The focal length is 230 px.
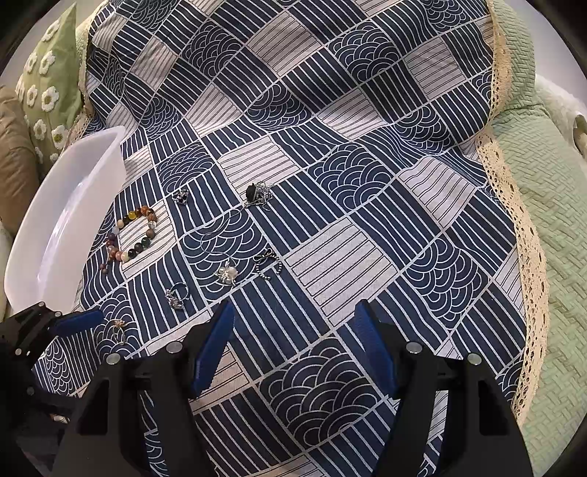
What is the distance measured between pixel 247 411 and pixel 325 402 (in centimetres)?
6.0

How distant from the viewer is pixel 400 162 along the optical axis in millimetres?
219

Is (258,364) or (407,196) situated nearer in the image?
(258,364)

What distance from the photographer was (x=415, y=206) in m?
0.200

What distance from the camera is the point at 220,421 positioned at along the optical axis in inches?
5.09

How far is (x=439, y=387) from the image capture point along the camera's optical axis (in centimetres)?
5.8

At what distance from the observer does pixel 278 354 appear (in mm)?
155

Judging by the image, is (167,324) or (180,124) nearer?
(167,324)

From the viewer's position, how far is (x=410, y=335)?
0.492 ft

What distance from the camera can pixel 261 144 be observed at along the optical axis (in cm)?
25.3

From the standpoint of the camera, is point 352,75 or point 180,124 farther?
point 180,124

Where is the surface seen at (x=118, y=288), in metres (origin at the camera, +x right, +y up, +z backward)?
(-0.179, -0.047, -0.179)

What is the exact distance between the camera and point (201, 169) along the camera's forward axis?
0.796 ft

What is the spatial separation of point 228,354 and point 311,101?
0.300 meters

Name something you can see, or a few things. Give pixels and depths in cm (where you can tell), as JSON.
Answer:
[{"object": "green quilted cover", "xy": [542, 220]}, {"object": "bin", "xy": [48, 235]}, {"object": "bracelet", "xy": [134, 235]}, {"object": "pendant", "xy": [256, 194], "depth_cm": 21.2}, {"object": "green floral pillow", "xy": [44, 84]}]

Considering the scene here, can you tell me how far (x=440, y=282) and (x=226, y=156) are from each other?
0.263 m

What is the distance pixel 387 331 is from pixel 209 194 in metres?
0.210

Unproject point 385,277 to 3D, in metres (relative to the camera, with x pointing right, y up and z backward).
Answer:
(0.077, -0.028, -0.174)
